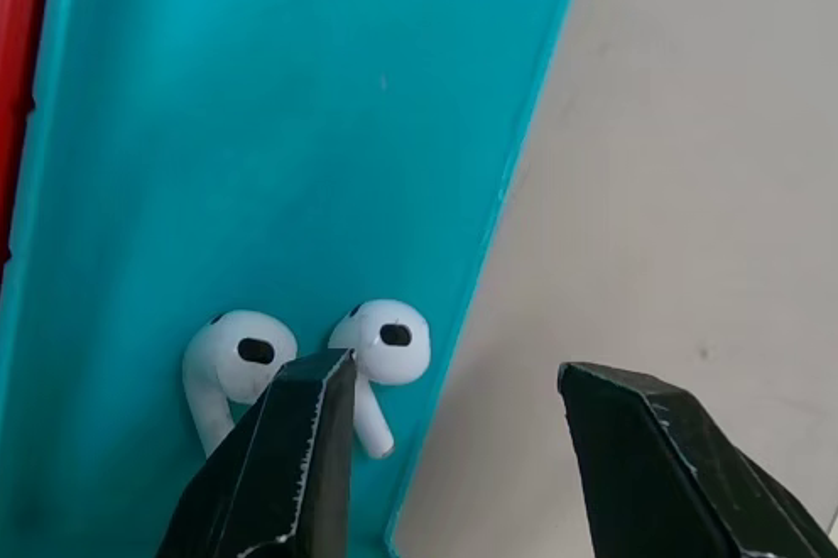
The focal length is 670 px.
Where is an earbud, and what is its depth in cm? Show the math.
Pixel: (237, 354)
Edge pixels: (191, 408), (270, 316)
Size in the image = sqrt((270 - 191)**2 + (408 - 316)**2) = 121 px
True size ~ 2.0 cm
Depth = focal length * true size / size in the image = 670 * 2.0 / 121 = 11.1 cm
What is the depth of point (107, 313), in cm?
10.2
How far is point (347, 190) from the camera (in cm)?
11.4
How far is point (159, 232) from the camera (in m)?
0.104
